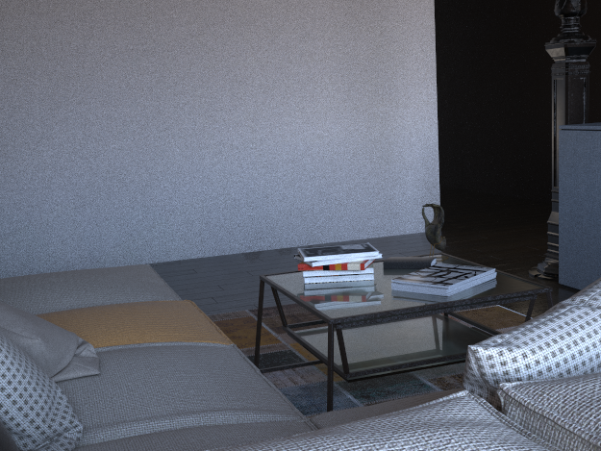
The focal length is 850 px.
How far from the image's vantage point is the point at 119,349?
228cm

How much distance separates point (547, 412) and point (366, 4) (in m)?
5.48

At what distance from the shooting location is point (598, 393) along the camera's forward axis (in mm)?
1000

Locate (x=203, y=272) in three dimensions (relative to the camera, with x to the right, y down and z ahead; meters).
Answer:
(-0.62, 0.30, 5.47)

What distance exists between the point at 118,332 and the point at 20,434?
88cm

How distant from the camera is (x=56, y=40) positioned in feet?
18.3

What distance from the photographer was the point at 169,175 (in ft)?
19.3

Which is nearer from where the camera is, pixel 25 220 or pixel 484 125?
pixel 25 220

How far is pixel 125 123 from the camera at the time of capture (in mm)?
5763

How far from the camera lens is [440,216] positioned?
3204 millimetres

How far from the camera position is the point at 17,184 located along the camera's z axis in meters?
5.60

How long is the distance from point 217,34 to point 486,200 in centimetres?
348

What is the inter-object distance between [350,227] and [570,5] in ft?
7.96

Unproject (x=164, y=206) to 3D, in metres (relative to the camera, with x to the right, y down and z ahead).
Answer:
(-0.92, -0.13, 5.90)

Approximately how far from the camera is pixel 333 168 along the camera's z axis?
20.5ft

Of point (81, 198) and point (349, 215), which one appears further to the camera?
point (349, 215)

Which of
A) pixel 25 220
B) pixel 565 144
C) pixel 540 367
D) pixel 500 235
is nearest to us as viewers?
pixel 540 367

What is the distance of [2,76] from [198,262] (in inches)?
66.3

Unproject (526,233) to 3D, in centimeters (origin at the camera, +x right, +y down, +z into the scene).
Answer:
(166, 6, 619)

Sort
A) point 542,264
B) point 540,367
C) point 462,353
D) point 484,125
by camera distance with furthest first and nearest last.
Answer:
1. point 484,125
2. point 542,264
3. point 462,353
4. point 540,367

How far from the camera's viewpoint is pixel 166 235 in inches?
233

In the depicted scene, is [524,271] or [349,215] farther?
[349,215]

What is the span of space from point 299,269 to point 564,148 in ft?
6.44
